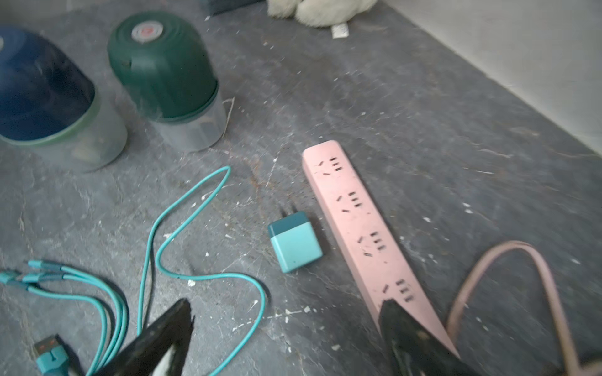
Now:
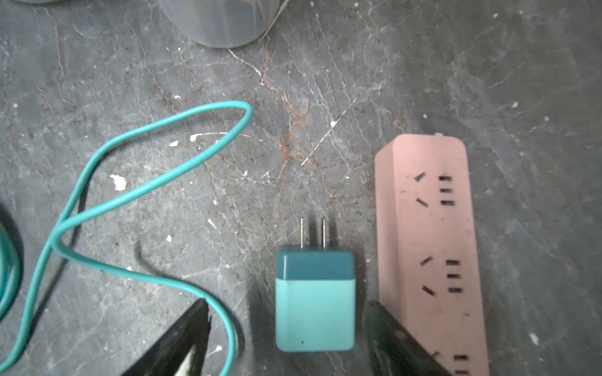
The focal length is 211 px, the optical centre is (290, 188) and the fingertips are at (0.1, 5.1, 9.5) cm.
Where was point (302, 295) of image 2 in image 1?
[285, 237]
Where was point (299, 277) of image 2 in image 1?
[281, 231]
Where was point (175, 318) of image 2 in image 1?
[225, 295]
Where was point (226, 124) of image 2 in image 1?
[218, 183]
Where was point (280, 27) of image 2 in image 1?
[230, 127]
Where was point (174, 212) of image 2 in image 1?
[205, 239]
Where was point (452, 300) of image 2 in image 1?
[359, 209]
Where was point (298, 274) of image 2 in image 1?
[280, 230]
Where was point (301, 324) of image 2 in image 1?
[290, 253]
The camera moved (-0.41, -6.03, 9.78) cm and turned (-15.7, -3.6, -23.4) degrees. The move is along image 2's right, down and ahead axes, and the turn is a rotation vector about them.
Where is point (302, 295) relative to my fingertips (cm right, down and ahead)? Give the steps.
Same point in image 1: (285, 237)
Lens distortion: small
Corrected for the turn = (285, 237) rotated by (15.7, 3.6, 23.4) degrees = (291, 177)
Parallax in y = 177 - 295 = -118 px
Pixels from centre = 177 - 188 = -11 px
Depth = (focal length · move down - pixels from centre · move ahead) / parallax = (211 · (-6.03) - (-11) · 9.78) / (-118) = (-1272.33 - (-107.58)) / (-118) = -1164.75 / (-118) = 9.9 cm
Right of the camera ≈ 0.6 cm
Down from the camera ≈ 4.7 cm
From the fingertips = (right, down, depth) - fingertips = (0.6, 4.7, 9.9) - (0.1, 5.1, 9.5) = (0.5, -0.4, 0.4) cm
Between the fingers? yes
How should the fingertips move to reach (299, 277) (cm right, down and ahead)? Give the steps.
Same point in image 1: (281, 231)
Lens distortion: small
Corrected for the turn = (281, 231) rotated by (15.7, 3.6, 23.4) degrees = (290, 170)
Parallax in y = 170 - 277 = -107 px
Pixels from centre = 170 - 188 = -18 px
Depth = (focal length · move down - pixels from centre · move ahead) / parallax = (211 · (-6.03) - (-18) · 9.78) / (-107) = (-1272.33 - (-176.04)) / (-107) = -1096.29 / (-107) = 10.2 cm
Right of the camera ≈ 0.5 cm
Down from the camera ≈ 4.0 cm
From the fingertips = (right, down, depth) - fingertips = (0.5, 4.0, 10.2) - (0.1, 5.1, 9.5) = (0.4, -1.1, 0.7) cm
Between the fingers? maybe
